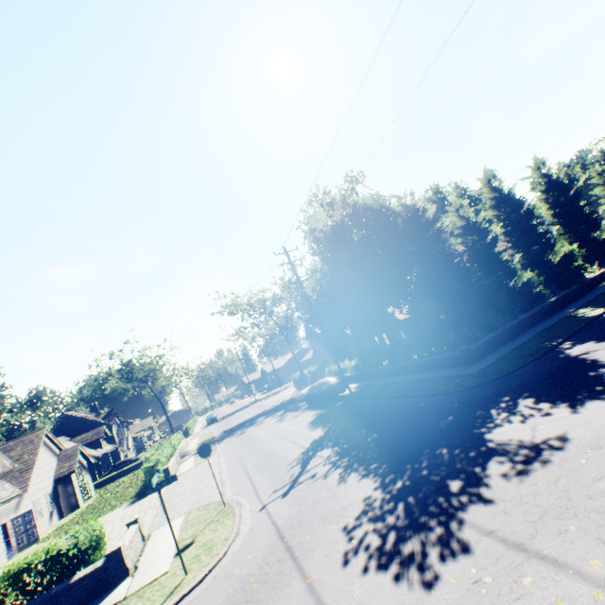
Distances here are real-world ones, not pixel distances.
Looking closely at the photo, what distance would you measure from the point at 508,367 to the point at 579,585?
9863mm

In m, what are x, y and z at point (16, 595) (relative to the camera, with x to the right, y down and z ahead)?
(-8.14, 8.33, 8.61)

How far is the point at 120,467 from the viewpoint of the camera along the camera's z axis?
39.0 metres

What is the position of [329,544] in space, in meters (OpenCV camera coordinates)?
(0.57, 5.09, 6.38)

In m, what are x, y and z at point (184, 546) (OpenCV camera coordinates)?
(-3.58, 7.43, 9.20)

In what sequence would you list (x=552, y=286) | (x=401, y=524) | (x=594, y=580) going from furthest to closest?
(x=552, y=286) → (x=401, y=524) → (x=594, y=580)

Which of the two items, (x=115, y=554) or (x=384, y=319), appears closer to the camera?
(x=115, y=554)

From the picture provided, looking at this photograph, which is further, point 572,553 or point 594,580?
point 572,553

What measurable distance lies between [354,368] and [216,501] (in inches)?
660

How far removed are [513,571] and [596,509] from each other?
5.27ft

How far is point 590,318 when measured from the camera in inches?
536

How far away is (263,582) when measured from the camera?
612cm

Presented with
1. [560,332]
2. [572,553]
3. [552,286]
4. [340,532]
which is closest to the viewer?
[572,553]

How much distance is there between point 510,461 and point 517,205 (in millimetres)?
21159

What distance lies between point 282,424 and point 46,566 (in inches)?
584

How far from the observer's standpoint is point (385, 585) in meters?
4.76

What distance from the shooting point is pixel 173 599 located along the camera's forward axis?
678cm

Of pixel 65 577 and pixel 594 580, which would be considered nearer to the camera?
pixel 594 580

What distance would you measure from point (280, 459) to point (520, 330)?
14515mm

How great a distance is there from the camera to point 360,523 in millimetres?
6598

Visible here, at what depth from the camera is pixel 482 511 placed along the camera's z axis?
5.36 meters

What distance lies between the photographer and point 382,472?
27.6ft

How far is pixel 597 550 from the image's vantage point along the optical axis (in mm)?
3859
